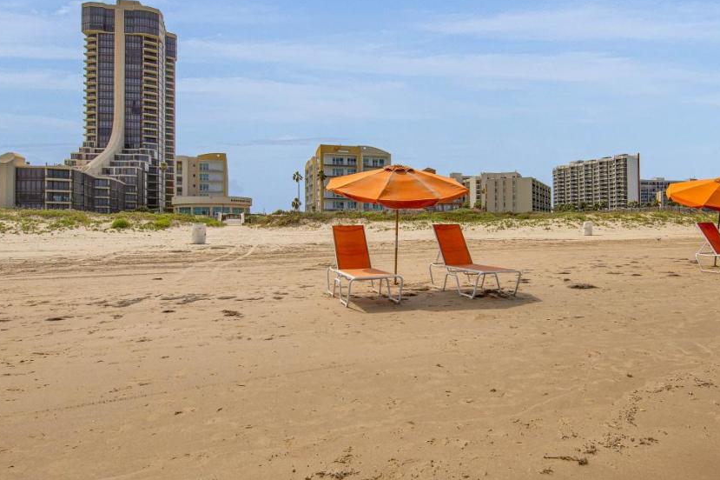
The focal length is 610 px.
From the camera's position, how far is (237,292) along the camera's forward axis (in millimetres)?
8732

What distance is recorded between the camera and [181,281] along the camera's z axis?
33.5 ft

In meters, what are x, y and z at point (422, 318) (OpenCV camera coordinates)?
(0.72, 0.89, 6.86)

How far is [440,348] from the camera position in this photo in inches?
213

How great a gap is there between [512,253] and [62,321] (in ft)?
36.6

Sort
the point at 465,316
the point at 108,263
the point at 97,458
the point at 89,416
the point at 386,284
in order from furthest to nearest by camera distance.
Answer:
the point at 108,263 > the point at 386,284 > the point at 465,316 > the point at 89,416 > the point at 97,458

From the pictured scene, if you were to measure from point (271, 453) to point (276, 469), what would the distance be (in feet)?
0.64

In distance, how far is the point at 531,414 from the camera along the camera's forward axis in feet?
12.2

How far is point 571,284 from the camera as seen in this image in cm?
921

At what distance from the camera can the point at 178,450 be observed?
334 centimetres

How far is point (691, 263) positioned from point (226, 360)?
1106cm

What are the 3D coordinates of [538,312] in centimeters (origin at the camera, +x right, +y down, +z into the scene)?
(211, 85, 700)

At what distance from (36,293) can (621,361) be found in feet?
26.0

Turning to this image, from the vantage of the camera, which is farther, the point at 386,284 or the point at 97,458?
the point at 386,284

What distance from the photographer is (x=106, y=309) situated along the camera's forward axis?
7578 mm

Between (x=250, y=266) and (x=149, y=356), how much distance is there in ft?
24.1

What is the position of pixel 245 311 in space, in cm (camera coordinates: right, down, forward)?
(-130, 82, 721)

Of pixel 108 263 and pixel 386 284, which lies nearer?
pixel 386 284

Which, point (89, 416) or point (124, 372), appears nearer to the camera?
point (89, 416)

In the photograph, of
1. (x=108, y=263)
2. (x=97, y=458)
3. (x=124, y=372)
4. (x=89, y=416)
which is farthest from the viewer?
(x=108, y=263)

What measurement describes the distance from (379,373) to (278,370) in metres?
0.77

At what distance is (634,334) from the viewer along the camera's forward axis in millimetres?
5716

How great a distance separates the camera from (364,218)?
30.8 meters
